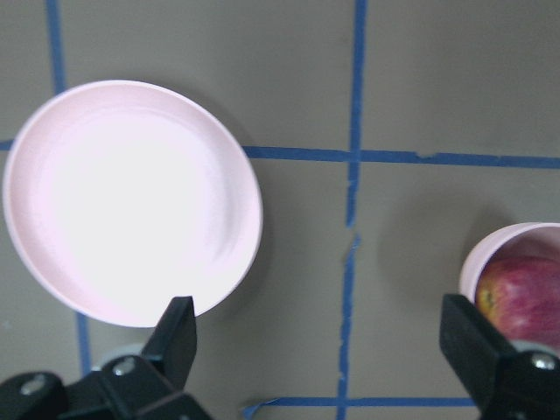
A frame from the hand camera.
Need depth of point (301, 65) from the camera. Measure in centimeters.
Depth: 33.1 cm.

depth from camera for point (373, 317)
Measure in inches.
That's 14.8 in.

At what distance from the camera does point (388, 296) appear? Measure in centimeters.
Depth: 37.2 cm.

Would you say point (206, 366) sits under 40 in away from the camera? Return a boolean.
true

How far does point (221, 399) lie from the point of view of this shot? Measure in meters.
Around 0.385 m.

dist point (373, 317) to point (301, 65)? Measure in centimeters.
I get 23.0 cm.

